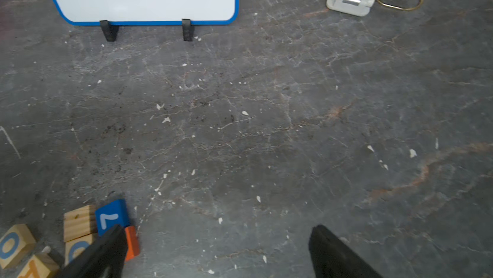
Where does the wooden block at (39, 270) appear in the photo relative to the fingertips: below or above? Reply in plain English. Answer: In the photo, the wooden block at (39, 270) is below the fingertips.
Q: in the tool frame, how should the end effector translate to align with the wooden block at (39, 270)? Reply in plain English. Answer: Relative to where the gripper currently aims, the wooden block at (39, 270) lies 0.197 m to the left and 0.143 m down.
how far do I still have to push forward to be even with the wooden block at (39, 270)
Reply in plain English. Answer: The along-axis distance from the fingertips to the wooden block at (39, 270) works out to 0.059 m.
